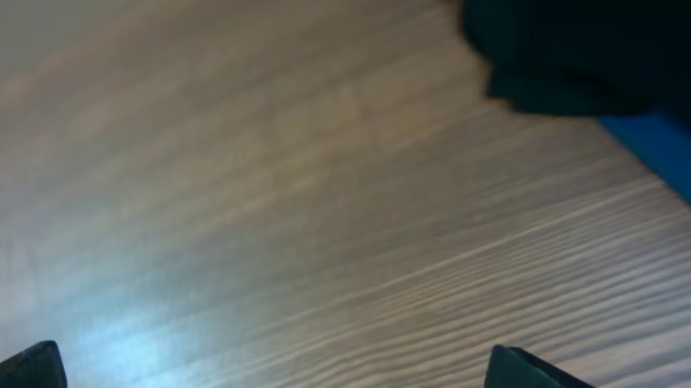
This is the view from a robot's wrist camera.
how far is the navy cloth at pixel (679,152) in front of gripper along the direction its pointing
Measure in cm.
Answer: 27.6 cm.
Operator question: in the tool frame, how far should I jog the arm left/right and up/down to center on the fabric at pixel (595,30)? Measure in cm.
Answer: Right by 26.9 cm, up by 5.1 cm.
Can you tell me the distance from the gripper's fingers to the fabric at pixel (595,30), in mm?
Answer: 436 mm.
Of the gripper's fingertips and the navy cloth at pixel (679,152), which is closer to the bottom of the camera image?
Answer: The gripper's fingertips.
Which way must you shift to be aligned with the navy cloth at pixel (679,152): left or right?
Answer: Right.
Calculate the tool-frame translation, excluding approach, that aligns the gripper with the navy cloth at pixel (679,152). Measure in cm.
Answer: Right by 32.4 cm, down by 4.0 cm.
